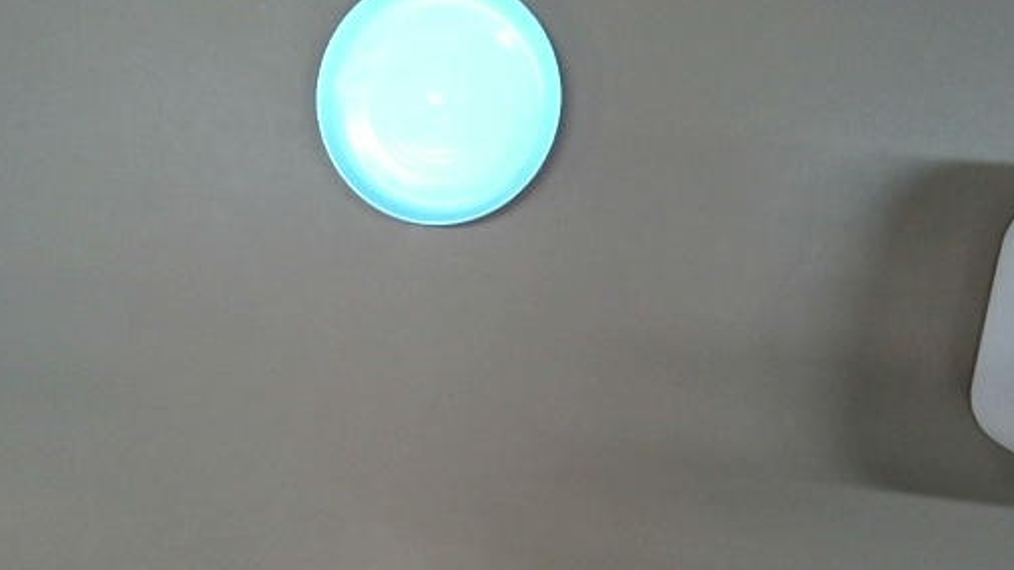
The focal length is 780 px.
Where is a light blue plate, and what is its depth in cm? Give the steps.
Position in the image: (438, 93)
Edges: (350, 185), (527, 8)
Size in pixels = √((527 − 350)² + (185 − 8)²) = 250 px
Real size ≈ 18.6 cm
Depth = focal length × real size / size in pixels = 780 × 18.6 / 250 = 58.0 cm
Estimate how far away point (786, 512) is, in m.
0.623
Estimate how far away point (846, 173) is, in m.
0.579
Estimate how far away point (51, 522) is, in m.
0.685
